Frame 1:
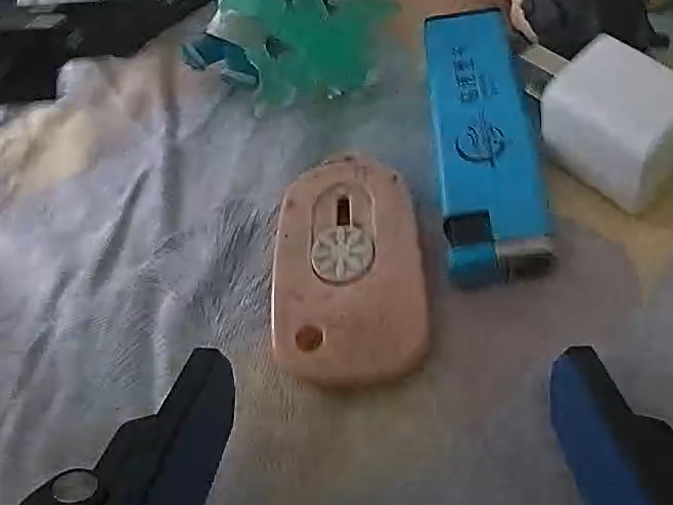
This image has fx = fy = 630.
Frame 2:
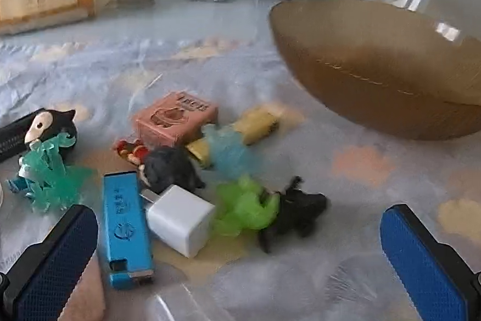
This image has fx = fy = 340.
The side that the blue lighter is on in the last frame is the left.
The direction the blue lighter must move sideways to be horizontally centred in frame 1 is left.
